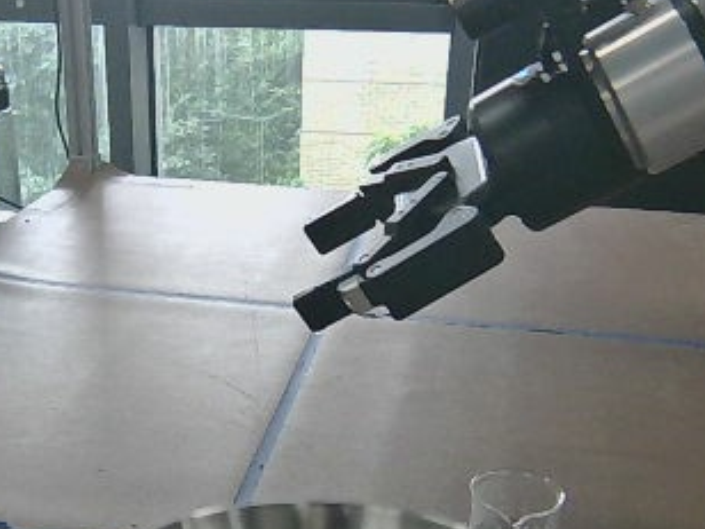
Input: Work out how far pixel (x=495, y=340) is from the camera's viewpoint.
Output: About 92.8 cm
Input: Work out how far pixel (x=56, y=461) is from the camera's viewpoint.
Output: About 69.4 cm
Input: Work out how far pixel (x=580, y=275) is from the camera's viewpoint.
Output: About 109.5 cm
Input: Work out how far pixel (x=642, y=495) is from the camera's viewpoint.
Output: About 69.9 cm
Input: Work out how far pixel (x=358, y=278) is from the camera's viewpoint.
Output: About 52.5 cm
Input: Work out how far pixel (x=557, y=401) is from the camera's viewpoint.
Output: About 82.4 cm
